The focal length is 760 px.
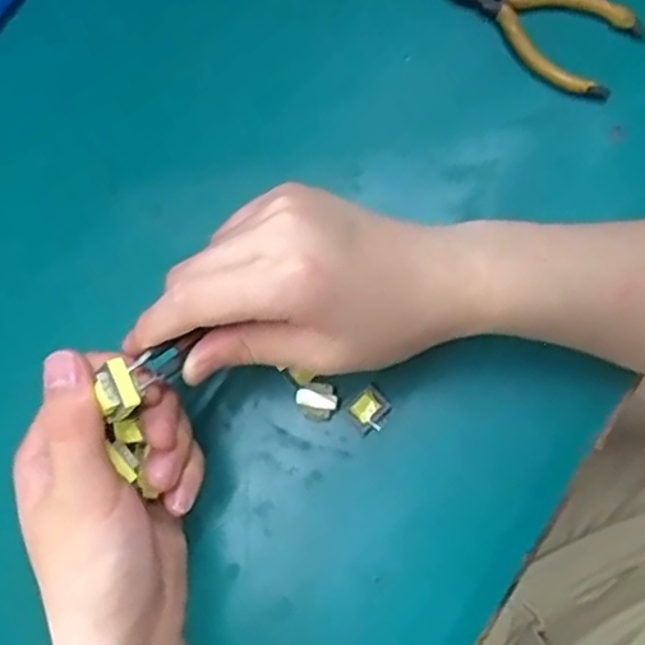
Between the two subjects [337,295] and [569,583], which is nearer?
[337,295]

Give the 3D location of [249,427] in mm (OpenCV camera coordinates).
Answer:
(-37, 52, 385)

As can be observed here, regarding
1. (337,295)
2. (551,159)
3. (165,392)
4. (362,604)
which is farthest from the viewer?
(551,159)

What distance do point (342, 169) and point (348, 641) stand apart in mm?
240

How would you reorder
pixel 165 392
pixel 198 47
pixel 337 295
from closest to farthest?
pixel 337 295
pixel 165 392
pixel 198 47

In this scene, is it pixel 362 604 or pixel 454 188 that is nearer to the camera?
pixel 362 604

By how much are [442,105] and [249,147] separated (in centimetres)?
11.3

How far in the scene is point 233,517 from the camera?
369 mm

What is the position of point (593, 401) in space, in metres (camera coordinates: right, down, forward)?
(0.129, 0.037, 0.372)

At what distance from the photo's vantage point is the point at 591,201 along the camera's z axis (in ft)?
1.35

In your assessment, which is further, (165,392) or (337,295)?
(165,392)

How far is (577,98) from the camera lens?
1.349 feet

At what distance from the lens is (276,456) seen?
1.250ft

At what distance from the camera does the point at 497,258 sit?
0.31 meters

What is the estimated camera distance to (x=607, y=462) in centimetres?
52.6

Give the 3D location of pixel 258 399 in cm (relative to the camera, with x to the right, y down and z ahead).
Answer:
(-3.3, 3.9, 39.1)

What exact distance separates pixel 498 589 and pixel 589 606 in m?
0.13

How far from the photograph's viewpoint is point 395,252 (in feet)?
0.99

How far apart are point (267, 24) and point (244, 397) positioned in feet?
0.73

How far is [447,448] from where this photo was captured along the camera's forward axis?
0.38 metres

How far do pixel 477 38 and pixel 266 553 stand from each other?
29.5 centimetres

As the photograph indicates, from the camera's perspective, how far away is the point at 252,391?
392mm

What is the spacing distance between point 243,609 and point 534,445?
15.9 centimetres
